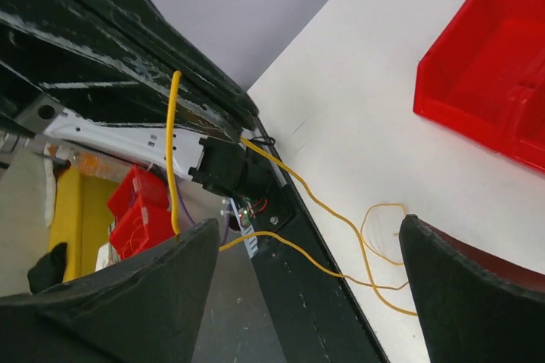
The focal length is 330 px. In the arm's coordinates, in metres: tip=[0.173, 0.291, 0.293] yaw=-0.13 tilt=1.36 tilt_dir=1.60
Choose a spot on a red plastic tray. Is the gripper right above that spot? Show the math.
Red plastic tray: pixel (513, 56)
Spot straight below the gripper: (462, 284)
Error right in the picture: about 0.111 m
Error up in the picture: about 0.262 m
Picture right, in the arm's axes = (cos(yaw), sin(yaw)) = (cos(-0.13), sin(-0.13)) = (0.992, -0.130)
Picture up, in the arm's axes = (-sin(yaw), cos(yaw)) = (0.130, 0.992)
Move = error right * picture right + error up * picture up = 0.111 * (0.992, -0.130) + 0.262 * (0.130, 0.992) = (0.144, 0.245) m
Goal = tip + move = (0.173, 0.291) + (0.144, 0.245) = (0.317, 0.536) m
Distance to move = sqrt(0.144^2 + 0.245^2) = 0.284 m
Lined up (within 0.02 m)? 0.284 >= 0.02, so no
